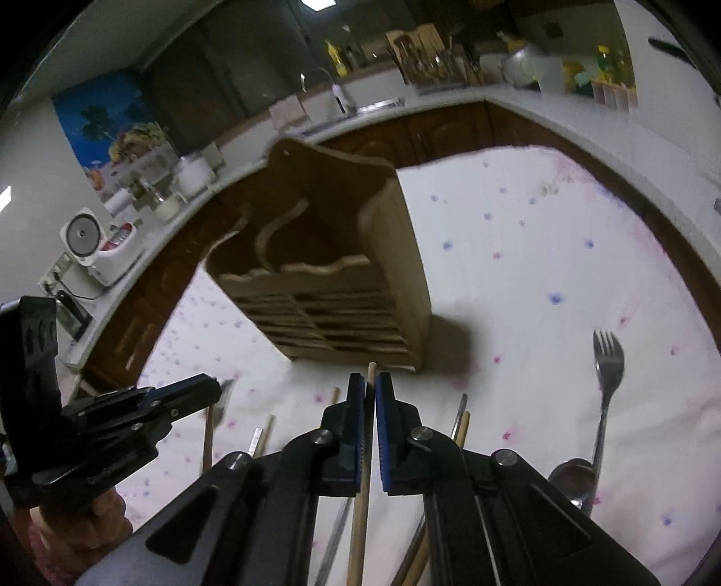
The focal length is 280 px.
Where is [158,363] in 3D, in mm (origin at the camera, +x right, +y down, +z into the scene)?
(-356, 92, 372)

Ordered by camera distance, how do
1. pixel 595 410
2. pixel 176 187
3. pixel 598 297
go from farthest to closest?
pixel 176 187 > pixel 598 297 > pixel 595 410

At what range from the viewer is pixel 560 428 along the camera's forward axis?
14.1cm

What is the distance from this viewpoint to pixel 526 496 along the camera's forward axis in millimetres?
48

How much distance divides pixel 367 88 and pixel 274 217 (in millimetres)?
1571

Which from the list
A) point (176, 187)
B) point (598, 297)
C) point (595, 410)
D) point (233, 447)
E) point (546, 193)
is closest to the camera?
point (595, 410)

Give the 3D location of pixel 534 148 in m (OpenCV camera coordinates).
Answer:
(0.312, -0.299, 0.380)

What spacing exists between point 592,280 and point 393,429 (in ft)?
0.815

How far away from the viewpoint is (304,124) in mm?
1431

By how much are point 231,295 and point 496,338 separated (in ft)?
0.716

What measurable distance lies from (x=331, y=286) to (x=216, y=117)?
2.263 metres

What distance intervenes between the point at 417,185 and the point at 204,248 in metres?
1.196

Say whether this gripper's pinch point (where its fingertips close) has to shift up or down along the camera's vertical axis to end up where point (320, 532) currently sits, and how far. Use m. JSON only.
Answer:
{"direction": "down", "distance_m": 0.124}

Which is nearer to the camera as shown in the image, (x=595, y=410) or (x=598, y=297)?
(x=595, y=410)

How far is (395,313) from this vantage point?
0.168 meters

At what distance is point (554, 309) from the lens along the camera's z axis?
0.201 meters

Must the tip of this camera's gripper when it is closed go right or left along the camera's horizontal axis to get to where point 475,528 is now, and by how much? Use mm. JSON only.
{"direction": "right", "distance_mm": 21}

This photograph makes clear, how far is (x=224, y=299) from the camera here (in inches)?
16.26

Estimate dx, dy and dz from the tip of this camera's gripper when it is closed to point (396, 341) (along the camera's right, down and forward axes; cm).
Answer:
(2.0, -1.4, 6.3)

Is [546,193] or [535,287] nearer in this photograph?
[535,287]

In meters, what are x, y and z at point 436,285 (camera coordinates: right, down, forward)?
(0.071, -0.025, 0.271)

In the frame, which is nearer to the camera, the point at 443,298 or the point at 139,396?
the point at 139,396

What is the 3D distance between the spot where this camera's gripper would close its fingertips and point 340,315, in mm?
68

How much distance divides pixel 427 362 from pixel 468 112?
1139 millimetres

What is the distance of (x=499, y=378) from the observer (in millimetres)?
186

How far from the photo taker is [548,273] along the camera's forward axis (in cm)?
22.6

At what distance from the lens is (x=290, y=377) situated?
10.18 inches
